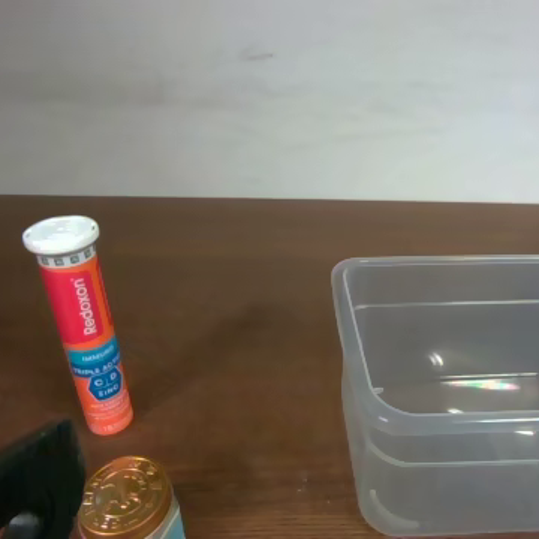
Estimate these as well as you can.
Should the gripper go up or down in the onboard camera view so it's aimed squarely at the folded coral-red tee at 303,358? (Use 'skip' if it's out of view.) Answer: skip
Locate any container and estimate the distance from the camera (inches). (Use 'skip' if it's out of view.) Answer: 470,436, 8.2 inches
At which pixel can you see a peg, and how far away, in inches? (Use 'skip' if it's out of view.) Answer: skip
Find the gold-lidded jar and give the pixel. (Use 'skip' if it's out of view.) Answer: 123,502
